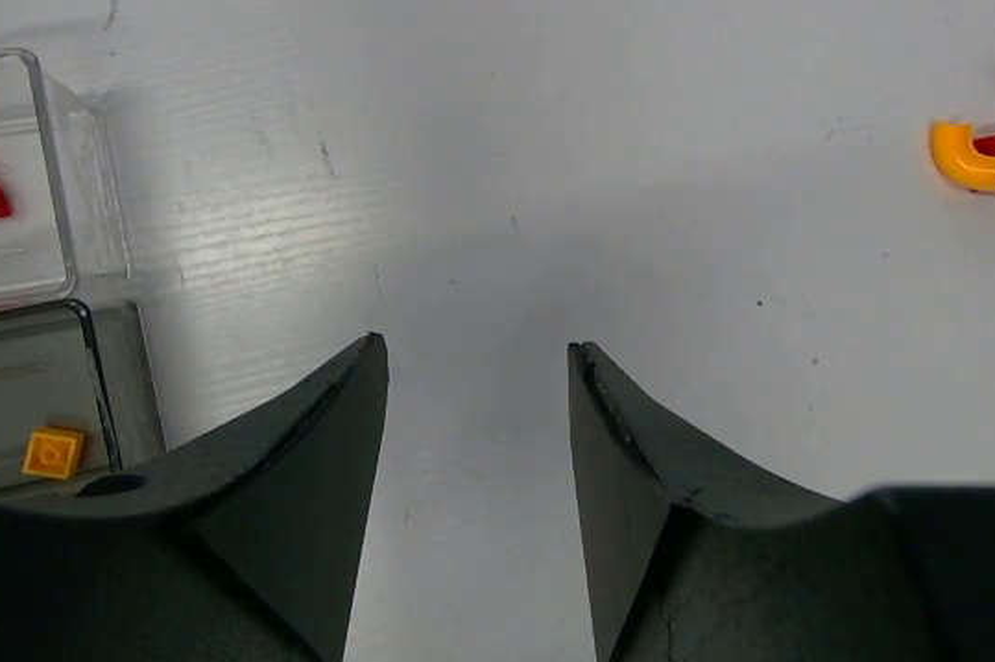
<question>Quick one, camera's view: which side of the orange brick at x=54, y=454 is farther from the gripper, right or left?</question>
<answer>left</answer>
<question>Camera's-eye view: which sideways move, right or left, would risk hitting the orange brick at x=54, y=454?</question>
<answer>left</answer>
